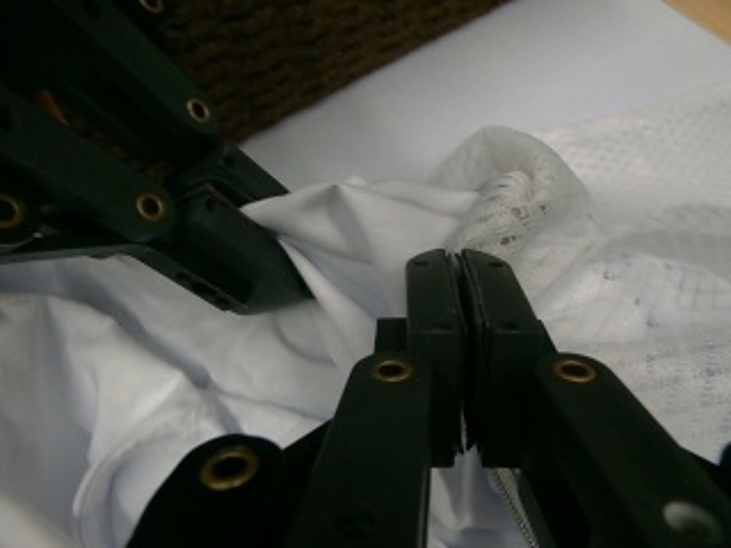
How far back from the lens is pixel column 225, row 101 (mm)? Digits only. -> 238
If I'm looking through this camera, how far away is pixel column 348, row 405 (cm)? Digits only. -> 6.6
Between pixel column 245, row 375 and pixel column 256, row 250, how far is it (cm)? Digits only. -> 7.4
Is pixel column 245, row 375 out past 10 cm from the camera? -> yes
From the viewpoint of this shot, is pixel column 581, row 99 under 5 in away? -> no
